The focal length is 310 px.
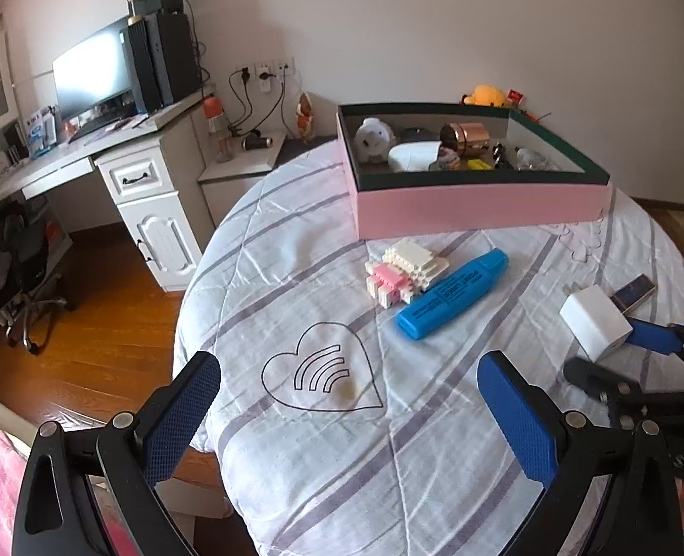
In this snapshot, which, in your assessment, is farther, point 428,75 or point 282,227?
point 428,75

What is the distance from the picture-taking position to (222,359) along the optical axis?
0.596ft

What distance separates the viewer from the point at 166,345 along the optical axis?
1.035 meters

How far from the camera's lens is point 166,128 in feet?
2.638

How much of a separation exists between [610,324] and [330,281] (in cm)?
20.6

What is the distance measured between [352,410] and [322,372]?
0.029m

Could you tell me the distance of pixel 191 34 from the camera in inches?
33.99

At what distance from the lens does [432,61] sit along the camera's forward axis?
1.057 metres

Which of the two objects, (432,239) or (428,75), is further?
(428,75)

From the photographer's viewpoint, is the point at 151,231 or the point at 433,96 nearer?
the point at 151,231

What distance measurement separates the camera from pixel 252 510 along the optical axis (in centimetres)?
12.5

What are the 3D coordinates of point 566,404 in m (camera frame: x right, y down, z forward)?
(0.132, 0.077, 0.139)

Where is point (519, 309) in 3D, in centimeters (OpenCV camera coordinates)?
(12.5, 2.3, 19.4)

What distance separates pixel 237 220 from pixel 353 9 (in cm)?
118.2

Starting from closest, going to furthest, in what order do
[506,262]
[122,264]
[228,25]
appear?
[506,262] < [228,25] < [122,264]

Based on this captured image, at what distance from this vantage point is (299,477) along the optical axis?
0.431ft

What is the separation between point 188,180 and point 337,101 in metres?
0.709

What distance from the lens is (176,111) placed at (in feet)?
2.698

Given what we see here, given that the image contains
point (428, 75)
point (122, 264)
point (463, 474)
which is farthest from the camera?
point (122, 264)

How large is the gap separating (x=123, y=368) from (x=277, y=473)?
118.5cm

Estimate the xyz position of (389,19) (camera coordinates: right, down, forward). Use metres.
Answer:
(0.189, -1.041, 0.929)

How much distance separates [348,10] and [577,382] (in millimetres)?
1363

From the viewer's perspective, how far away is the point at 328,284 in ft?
0.729
